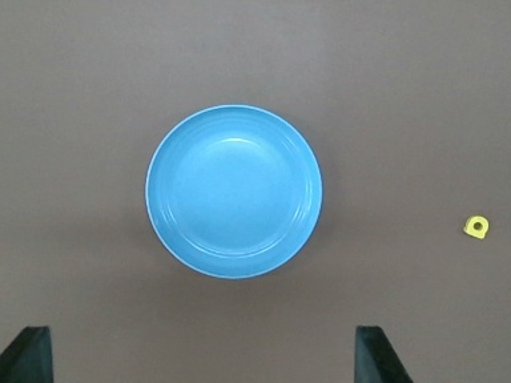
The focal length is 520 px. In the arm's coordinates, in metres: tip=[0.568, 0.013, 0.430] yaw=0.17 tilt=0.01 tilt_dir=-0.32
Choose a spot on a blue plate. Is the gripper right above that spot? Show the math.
Blue plate: pixel (234, 180)
Where the gripper would land: (224, 162)
Gap right in the picture ~ 0.011 m
Gap up in the picture ~ -0.021 m
Picture right, in the arm's axes = (cos(yaw), sin(yaw)) = (cos(0.17), sin(0.17)) = (0.986, 0.169)
Picture up, in the arm's axes = (-sin(yaw), cos(yaw)) = (-0.169, 0.986)
Move = gap right * picture right + gap up * picture up = 0.011 * (0.986, 0.169) + (-0.021) * (-0.169, 0.986) = (0.014, -0.019) m
New position = tip + move = (0.568, 0.013) + (0.014, -0.019) = (0.582, -0.006) m
Length of the move = sqrt(0.014**2 + (-0.019)**2) = 0.024 m
Lined up (within 0.02 m)? 0.024 >= 0.02, so no
